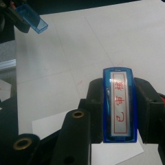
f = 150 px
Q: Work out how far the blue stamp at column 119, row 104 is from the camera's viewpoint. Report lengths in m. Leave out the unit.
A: 0.083
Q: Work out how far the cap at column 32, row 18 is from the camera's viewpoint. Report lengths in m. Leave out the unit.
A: 0.270
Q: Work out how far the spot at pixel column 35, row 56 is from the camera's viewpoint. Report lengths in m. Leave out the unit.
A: 0.360
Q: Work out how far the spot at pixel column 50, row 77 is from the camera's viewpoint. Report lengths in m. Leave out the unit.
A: 0.316
